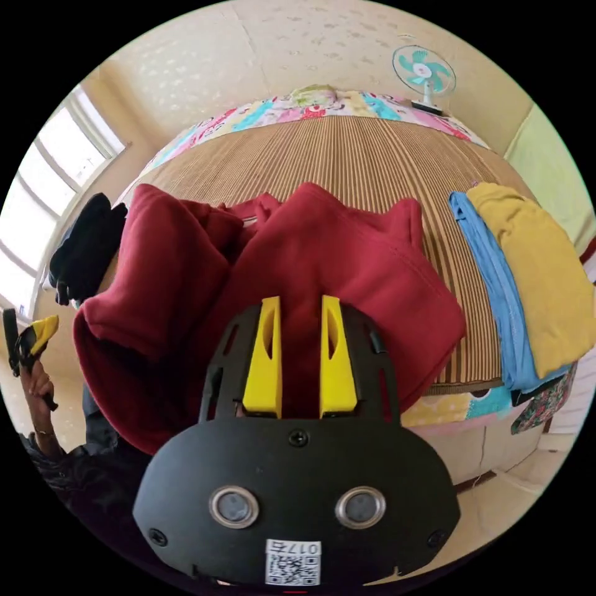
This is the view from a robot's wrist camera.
Question: What's nearer the camera in this picture, point (215,159) or point (444,234)?
A. point (444,234)
B. point (215,159)
Answer: A

Question: How much distance separates the camera from point (440,252)?
A. 20.4 cm
B. 31.2 cm
Answer: A

Question: What's the camera's distance to point (380,181)?
A. 26.6 cm
B. 51.7 cm
C. 13.6 cm
Answer: A

Question: Quick sanity check: point (445,259) more than 10 cm out from the camera?
A. Yes
B. No
Answer: A

Question: Measure the straight-line distance from point (380,181) to point (215,159).
A. 92.2 cm
B. 160.4 cm
C. 30.5 cm
D. 53.1 cm
Answer: D

